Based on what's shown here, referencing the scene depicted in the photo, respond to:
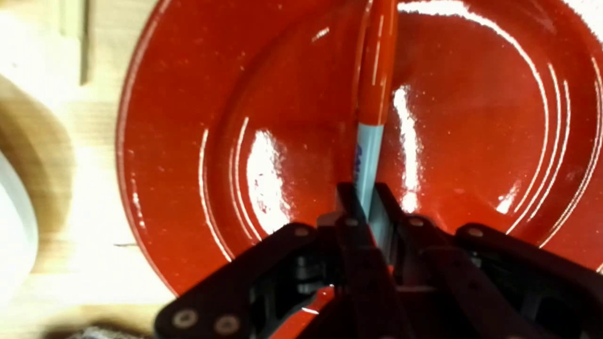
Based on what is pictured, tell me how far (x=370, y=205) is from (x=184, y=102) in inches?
3.75

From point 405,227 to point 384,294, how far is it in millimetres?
46

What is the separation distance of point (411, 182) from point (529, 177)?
0.06 metres

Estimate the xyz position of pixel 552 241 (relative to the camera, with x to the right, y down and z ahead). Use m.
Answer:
(0.141, 0.040, 0.194)

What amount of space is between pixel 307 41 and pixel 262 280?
0.10 m

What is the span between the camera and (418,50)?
147mm

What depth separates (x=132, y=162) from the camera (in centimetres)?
15.5

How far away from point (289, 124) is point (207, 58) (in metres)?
0.05

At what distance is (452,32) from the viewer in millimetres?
145

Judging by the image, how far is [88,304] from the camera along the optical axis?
22.1 cm

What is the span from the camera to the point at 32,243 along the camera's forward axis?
17.1cm

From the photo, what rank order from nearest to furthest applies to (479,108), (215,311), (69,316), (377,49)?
(215,311), (377,49), (479,108), (69,316)

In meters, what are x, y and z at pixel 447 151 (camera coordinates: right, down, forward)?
(0.073, -0.009, 0.173)

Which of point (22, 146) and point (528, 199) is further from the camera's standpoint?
point (528, 199)

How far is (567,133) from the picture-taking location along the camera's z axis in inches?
6.70

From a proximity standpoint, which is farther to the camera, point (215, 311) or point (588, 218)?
point (588, 218)

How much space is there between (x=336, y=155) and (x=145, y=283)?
0.475 feet

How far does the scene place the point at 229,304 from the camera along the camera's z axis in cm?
8.6

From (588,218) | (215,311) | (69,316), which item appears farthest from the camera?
(69,316)

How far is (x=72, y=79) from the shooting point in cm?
15.1

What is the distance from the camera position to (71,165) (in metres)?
0.17

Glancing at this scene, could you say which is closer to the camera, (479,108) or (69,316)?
(479,108)

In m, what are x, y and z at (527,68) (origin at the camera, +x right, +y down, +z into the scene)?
(0.101, -0.046, 0.155)
